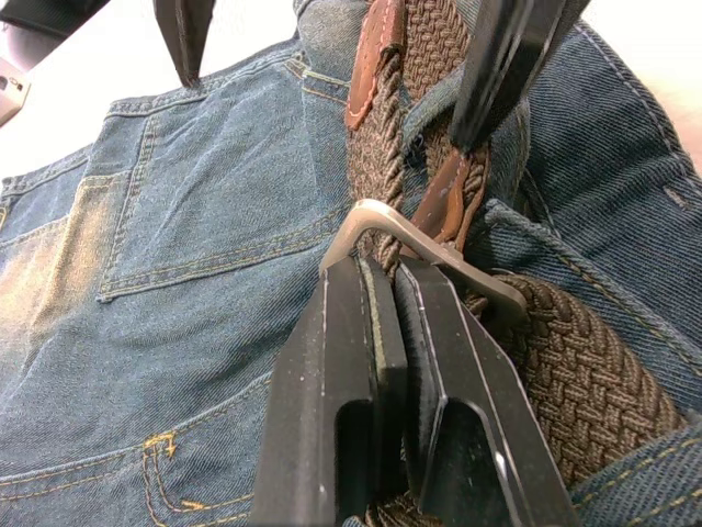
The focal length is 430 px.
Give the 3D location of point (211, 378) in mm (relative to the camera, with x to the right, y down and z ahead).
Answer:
(-59, 49, 183)

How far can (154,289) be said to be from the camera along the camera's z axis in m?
0.235

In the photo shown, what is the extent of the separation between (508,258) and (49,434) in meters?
0.225

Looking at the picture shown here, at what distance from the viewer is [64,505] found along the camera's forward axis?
183 millimetres

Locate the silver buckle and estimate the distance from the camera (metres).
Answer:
(450, 258), 0.094 metres

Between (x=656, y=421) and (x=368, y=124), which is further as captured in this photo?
(x=368, y=124)

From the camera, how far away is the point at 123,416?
0.647ft

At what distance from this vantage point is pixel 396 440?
65 mm

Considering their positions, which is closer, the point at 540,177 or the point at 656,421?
the point at 656,421

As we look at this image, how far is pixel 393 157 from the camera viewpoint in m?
0.102

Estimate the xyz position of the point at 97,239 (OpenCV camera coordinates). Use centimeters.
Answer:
(-17.0, -1.5, 28.8)

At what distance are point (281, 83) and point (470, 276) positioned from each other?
223mm

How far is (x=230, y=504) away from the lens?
0.151 metres

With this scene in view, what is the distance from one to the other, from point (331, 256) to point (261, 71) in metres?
0.220

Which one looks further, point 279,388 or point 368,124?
point 368,124

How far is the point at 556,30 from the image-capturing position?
0.290 ft

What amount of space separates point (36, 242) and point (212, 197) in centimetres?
19.6

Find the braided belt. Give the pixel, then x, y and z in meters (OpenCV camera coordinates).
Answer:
(581,351), at (0.047, 0.018, 0.088)

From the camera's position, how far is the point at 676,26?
0.163 meters
